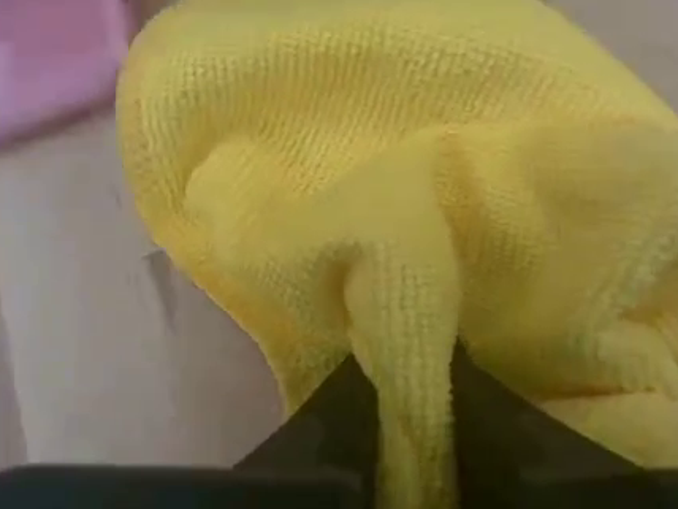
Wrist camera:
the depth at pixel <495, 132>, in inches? around 4.1 inches
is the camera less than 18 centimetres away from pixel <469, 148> yes
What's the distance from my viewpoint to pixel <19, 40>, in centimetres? around 14.7 centimetres
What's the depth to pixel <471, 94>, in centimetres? around 10.3 centimetres
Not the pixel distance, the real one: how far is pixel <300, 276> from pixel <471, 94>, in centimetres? around 5.0 centimetres
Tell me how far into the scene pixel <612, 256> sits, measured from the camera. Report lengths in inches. around 3.4 inches
